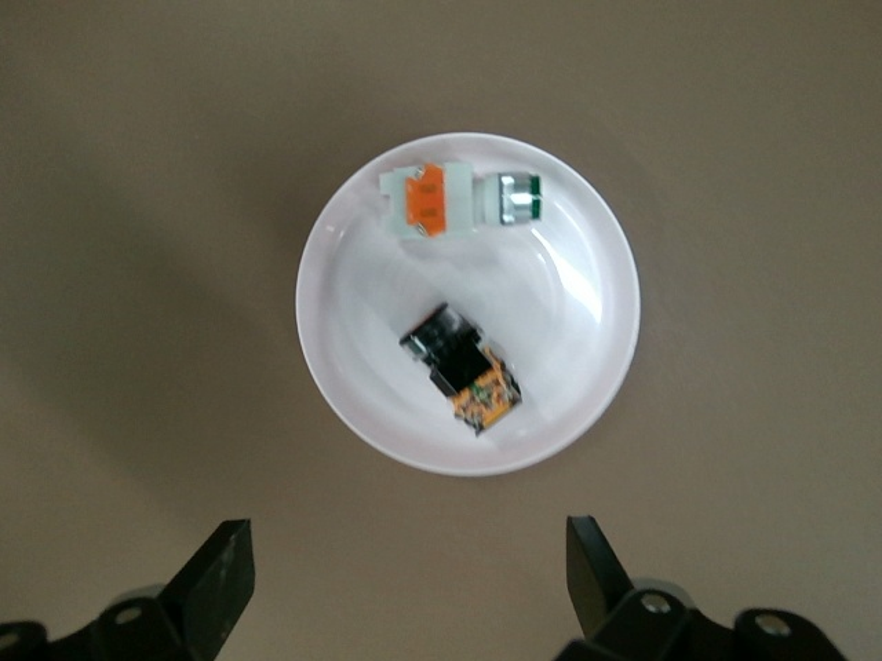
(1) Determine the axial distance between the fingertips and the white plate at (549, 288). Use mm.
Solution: 137 millimeters.
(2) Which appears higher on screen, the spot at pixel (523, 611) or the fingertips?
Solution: The fingertips.
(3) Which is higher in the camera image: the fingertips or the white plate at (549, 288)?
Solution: The white plate at (549, 288).
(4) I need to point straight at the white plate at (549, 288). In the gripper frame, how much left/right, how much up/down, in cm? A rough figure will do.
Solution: Right 7 centimeters and up 7 centimeters.
